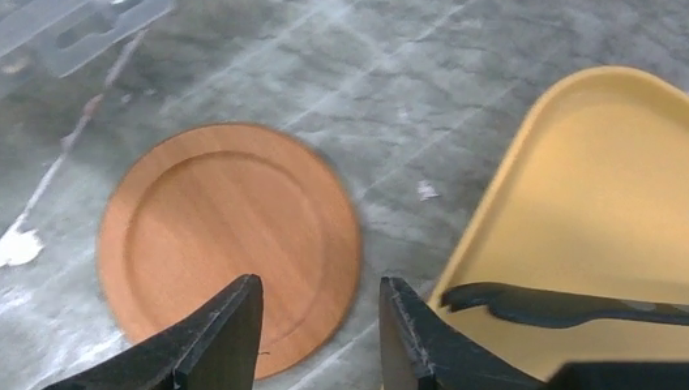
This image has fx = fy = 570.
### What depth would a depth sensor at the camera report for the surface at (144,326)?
~19.3 centimeters

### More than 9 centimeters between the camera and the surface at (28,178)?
yes

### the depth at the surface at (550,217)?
~20.4 centimeters

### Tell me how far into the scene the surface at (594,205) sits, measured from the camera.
~20.5 centimeters

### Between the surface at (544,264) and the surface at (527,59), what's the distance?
~7.5 centimeters

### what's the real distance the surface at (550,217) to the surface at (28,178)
~18.7 centimeters

